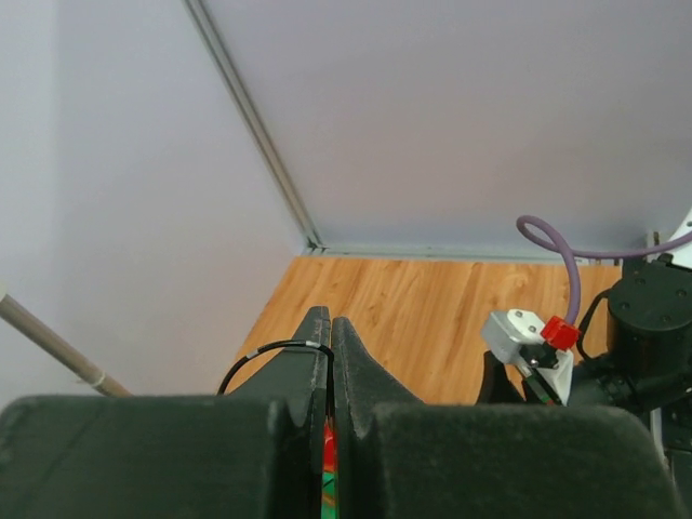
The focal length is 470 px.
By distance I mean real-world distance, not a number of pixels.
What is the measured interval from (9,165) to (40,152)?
47 millimetres

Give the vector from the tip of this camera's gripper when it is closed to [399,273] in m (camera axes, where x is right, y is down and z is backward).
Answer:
(0.119, 0.009, -0.858)

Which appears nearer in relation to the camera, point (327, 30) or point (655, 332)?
point (655, 332)

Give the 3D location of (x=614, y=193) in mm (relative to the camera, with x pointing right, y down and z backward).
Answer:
(477, -118, -838)

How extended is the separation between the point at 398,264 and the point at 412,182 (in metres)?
0.180

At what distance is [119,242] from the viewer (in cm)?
74.4

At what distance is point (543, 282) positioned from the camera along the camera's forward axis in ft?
2.846

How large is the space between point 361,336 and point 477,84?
498mm

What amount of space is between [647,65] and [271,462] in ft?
2.722

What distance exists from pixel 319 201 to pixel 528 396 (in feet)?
2.632

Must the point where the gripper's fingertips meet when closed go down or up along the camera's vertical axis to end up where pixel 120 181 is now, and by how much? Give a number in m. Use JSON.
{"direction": "up", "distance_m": 0.147}

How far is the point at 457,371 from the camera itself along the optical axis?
79.2cm

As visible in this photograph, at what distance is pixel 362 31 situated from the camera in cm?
78.4

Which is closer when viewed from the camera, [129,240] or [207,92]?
[129,240]

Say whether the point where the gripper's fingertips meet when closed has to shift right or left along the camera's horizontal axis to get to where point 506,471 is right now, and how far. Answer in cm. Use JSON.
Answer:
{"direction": "right", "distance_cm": 1.6}

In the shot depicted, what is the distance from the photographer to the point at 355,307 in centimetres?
97.6

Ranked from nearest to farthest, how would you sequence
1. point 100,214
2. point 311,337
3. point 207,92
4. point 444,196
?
point 311,337, point 100,214, point 207,92, point 444,196

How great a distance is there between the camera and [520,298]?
2.814 ft

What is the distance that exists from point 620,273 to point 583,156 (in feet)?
0.707

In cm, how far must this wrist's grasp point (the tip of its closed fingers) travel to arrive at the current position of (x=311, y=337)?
3.3

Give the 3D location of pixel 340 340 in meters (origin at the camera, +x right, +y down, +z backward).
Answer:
(-0.002, 0.020, -0.115)

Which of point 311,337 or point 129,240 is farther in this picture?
point 129,240

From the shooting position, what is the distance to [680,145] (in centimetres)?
74.0

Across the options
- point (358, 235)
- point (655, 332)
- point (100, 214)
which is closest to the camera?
point (655, 332)

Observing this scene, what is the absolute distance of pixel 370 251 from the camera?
113.5cm

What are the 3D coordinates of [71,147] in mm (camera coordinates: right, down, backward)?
(-404, -165, -672)

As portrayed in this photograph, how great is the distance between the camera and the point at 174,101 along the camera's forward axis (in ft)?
2.727
